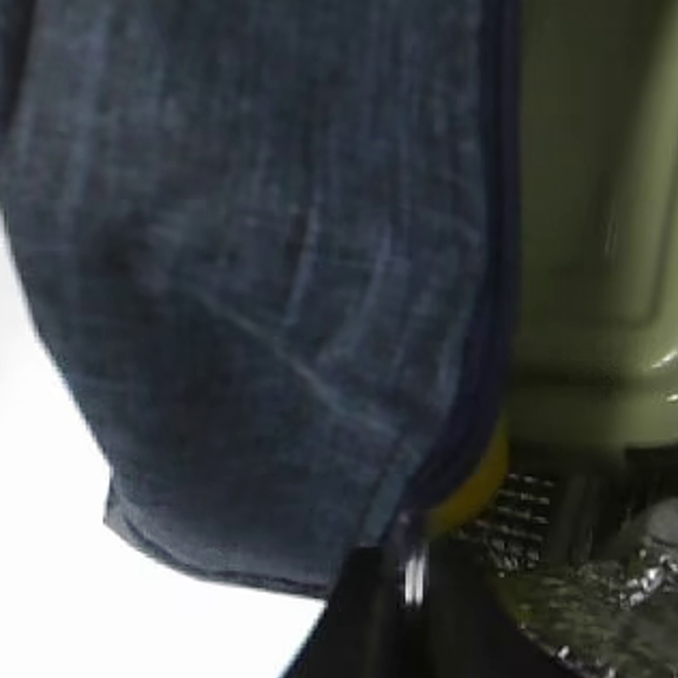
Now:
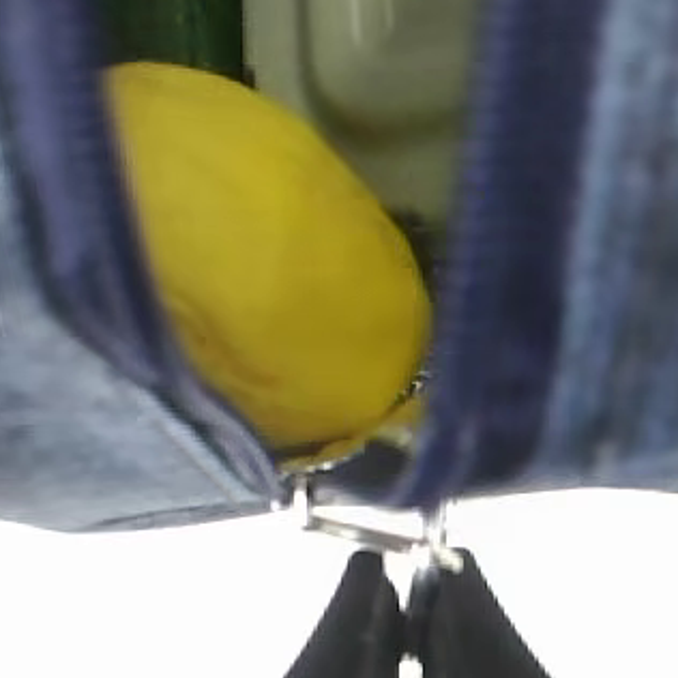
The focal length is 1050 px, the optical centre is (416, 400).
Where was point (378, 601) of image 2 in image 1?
on the gripper
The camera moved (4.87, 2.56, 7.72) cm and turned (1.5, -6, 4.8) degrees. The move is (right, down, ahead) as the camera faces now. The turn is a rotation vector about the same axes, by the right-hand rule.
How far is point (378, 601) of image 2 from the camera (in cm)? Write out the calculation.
In image 1: it moves with the camera, so can't triangulate
Estimated depth ≈ 10.1 cm
